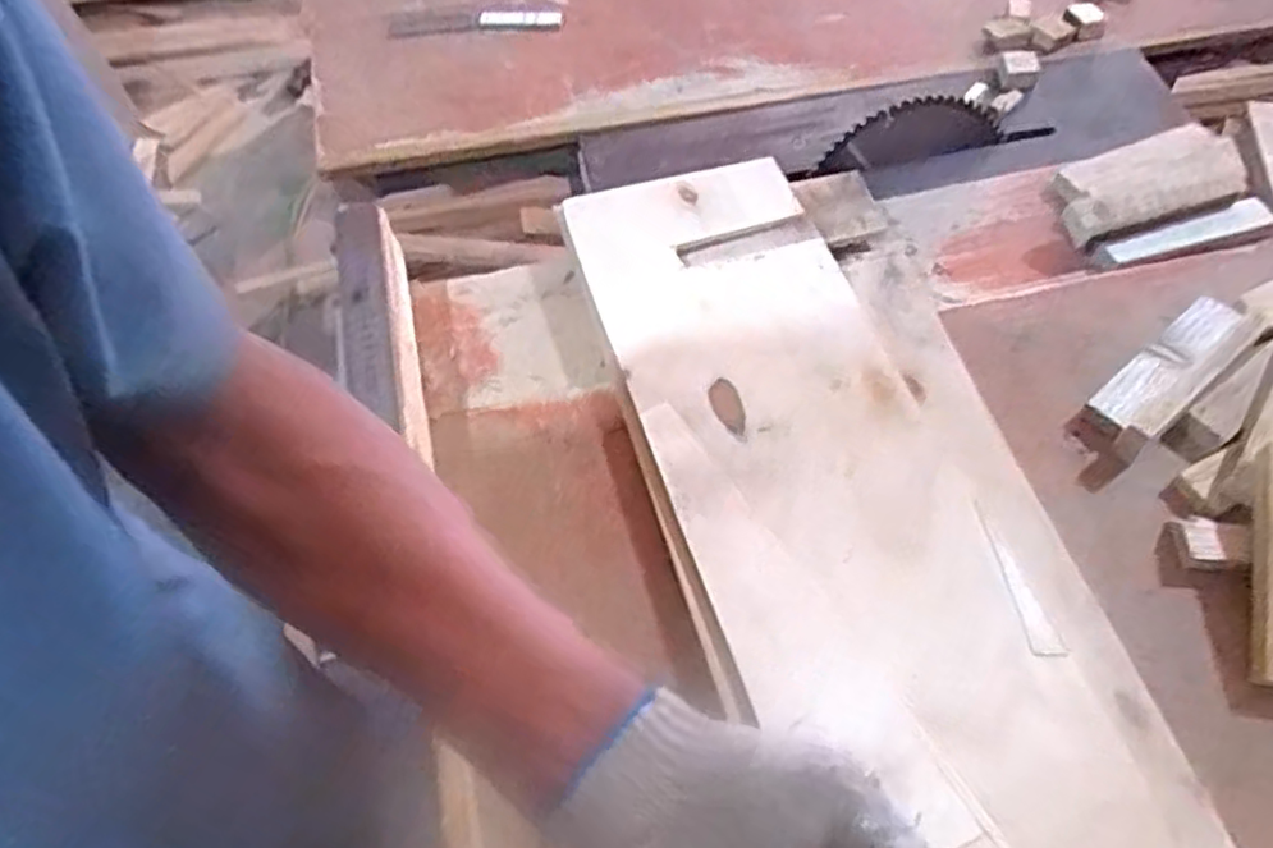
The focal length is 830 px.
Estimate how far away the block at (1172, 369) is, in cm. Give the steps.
Endpoints: (1099, 440), (1238, 311)
Physical size ~ 14.1 cm
Size in pixels = sqrt((1238 - 1099)**2 + (440 - 311)**2) = 190 px
Depth = focal length * physical size / size in pixels = 830 * 14.1 / 190 = 61.6 cm
